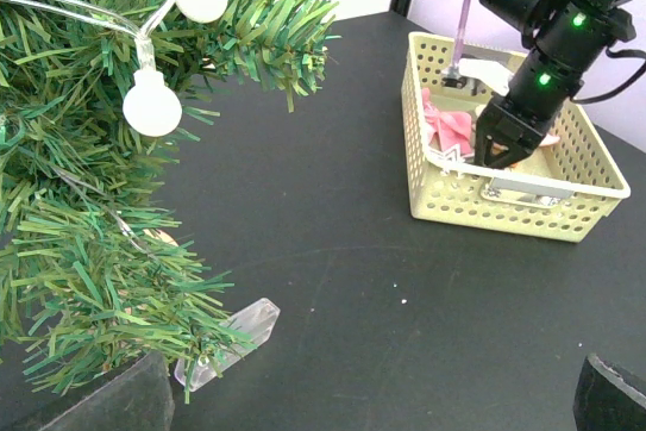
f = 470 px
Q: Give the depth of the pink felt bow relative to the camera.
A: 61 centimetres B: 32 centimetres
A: A
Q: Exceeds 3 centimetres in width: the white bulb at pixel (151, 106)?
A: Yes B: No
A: B
